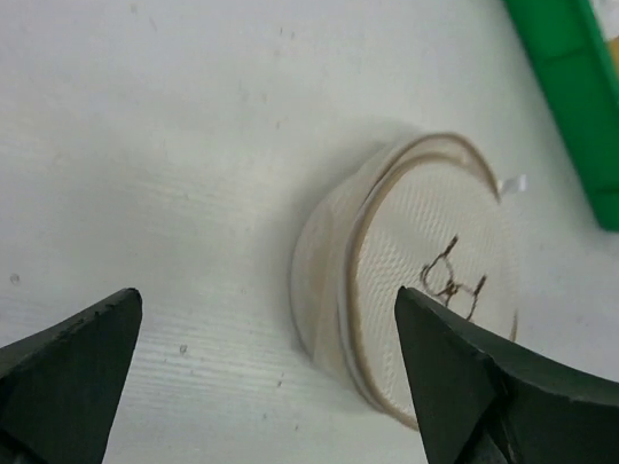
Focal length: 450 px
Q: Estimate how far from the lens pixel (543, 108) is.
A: About 38.1 centimetres
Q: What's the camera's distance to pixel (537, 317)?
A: About 37.4 centimetres
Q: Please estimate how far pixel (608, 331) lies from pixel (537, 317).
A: About 10.1 centimetres
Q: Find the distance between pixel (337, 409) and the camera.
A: About 29.2 centimetres
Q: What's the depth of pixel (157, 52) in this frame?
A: About 24.1 centimetres
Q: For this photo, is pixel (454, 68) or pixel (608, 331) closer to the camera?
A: Pixel (454, 68)
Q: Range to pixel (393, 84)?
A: About 31.1 centimetres
